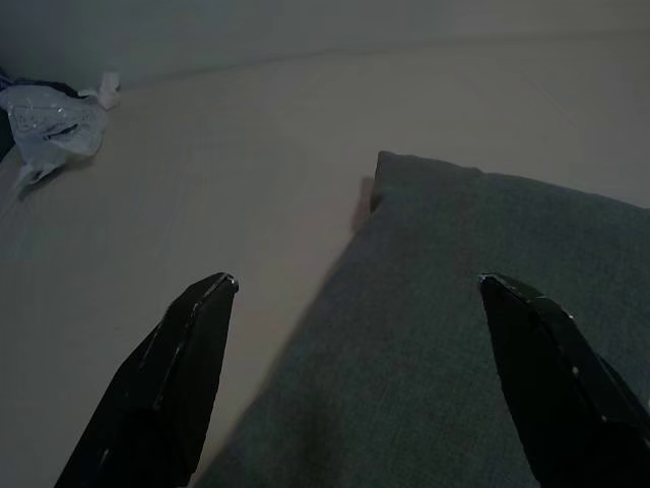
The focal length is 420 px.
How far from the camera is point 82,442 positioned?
62 millimetres

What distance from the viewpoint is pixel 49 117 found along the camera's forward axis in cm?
73.2

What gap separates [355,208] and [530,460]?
451 mm

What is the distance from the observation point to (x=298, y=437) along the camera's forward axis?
0.895 ft

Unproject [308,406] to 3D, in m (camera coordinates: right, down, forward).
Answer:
(-0.014, 0.112, 0.282)

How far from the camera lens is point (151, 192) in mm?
616

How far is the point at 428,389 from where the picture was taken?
0.841ft

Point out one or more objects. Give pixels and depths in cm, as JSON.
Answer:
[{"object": "pillow", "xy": [458, 324], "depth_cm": 28.0}]

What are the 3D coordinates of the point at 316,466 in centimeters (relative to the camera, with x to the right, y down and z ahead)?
(-0.7, 14.1, 25.8)

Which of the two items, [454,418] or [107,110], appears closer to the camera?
[454,418]

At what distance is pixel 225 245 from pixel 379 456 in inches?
13.46

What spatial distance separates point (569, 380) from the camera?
0.233 ft

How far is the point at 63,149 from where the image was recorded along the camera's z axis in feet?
2.201

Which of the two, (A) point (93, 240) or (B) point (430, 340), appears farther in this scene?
(A) point (93, 240)

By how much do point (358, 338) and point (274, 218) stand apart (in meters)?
0.274

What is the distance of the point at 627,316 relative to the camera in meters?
0.282

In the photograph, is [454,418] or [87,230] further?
[87,230]

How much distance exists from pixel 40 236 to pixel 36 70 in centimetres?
40.0
